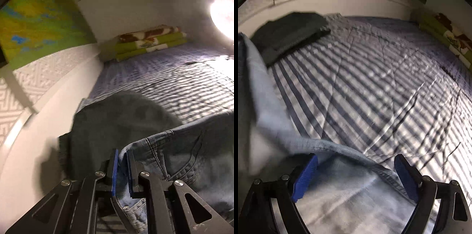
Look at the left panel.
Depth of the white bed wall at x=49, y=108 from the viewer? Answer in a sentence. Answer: From where the picture was taken, the white bed wall at x=49, y=108 is about 37.2 centimeters away.
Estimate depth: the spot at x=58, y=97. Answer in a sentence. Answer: The spot at x=58, y=97 sits 44.1 centimeters from the camera.
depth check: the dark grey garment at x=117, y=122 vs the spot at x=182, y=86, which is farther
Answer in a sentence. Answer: Between the dark grey garment at x=117, y=122 and the spot at x=182, y=86, the object deeper in the scene is the spot at x=182, y=86.
